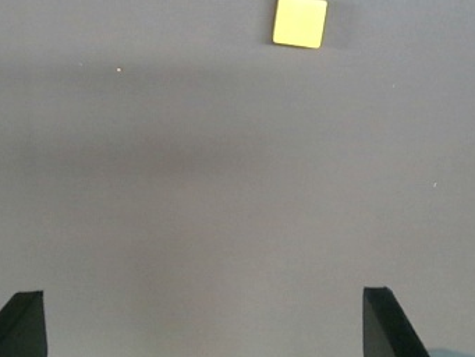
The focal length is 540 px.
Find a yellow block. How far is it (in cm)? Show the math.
Pixel: (300, 17)
Opposite edges: (275, 18), (323, 24)
Size in pixels = √((323 − 275)² + (24 − 18)²) = 48 px
Real size ≈ 5.1 cm
Distance = focal length × real size ÷ size in pixels = 540 × 5.1 ÷ 48 = 57.4 cm
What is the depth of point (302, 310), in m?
0.680
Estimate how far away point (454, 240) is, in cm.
64.8
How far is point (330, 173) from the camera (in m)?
0.639
